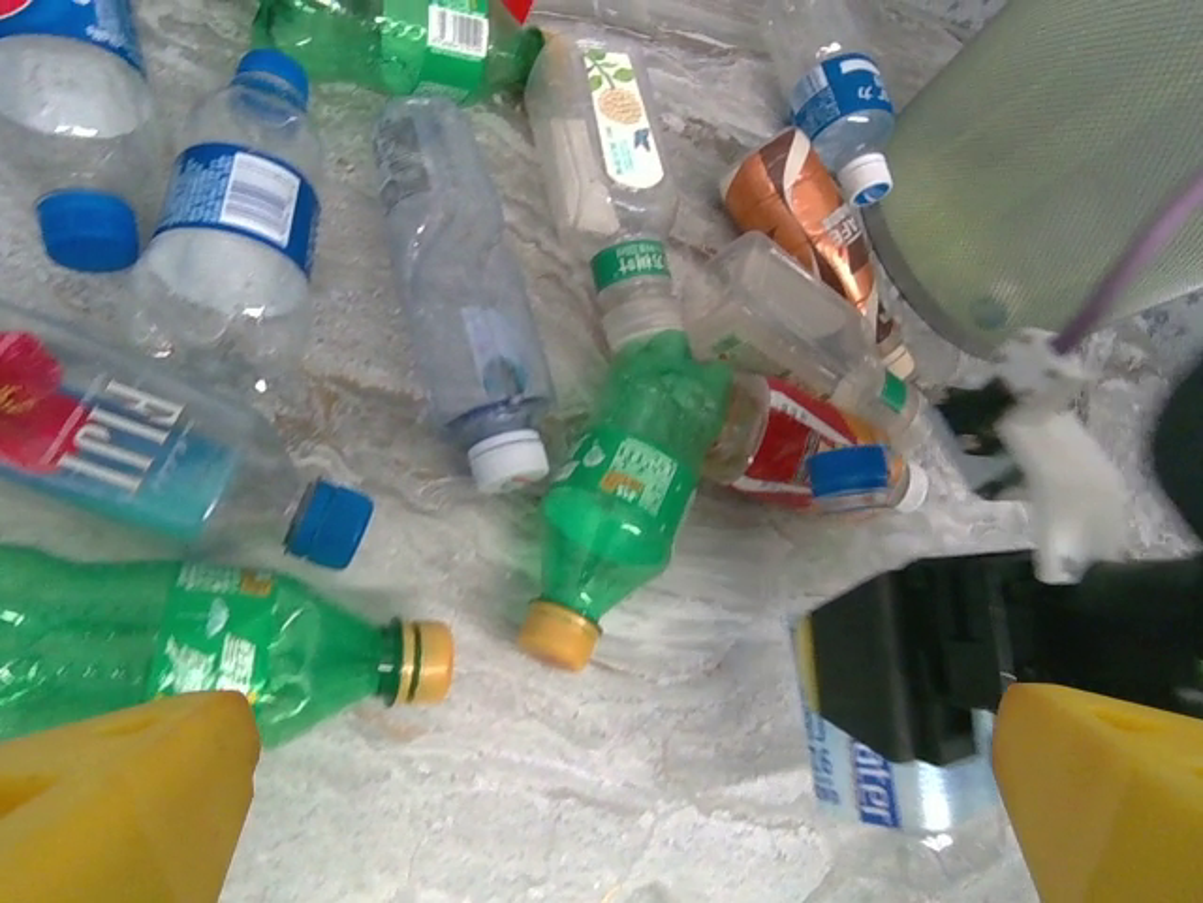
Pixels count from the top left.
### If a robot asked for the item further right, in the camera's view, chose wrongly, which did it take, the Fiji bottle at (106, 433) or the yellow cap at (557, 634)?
the Fiji bottle

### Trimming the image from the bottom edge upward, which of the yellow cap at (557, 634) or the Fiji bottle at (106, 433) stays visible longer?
the Fiji bottle

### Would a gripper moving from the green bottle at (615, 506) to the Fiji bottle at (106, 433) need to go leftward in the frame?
yes

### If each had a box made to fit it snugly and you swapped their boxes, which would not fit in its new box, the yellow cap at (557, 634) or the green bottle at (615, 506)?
the green bottle

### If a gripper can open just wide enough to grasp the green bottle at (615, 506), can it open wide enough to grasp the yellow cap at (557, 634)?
yes

